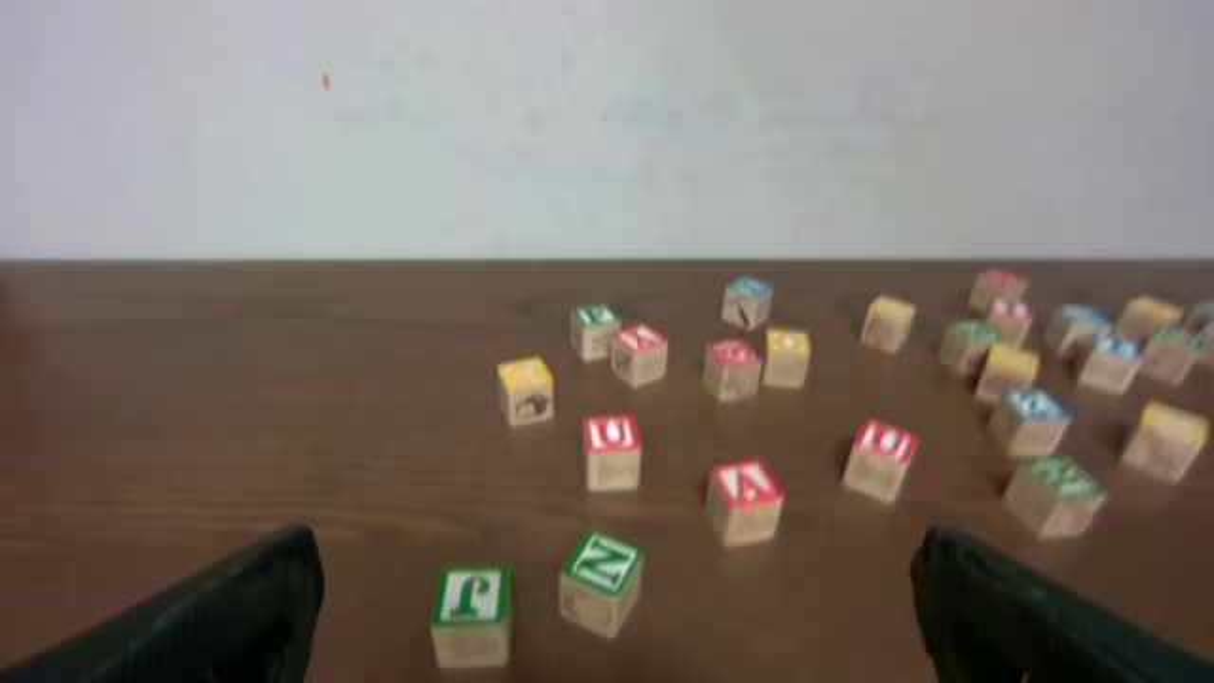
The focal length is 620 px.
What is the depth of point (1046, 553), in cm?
32.5
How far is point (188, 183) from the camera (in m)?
0.57
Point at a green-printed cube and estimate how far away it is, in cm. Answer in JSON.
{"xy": [1055, 494], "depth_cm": 32.1}
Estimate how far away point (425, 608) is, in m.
0.29
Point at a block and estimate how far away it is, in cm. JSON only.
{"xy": [600, 572], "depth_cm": 27.2}
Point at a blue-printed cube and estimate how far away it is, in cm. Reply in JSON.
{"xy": [1030, 418], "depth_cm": 37.6}
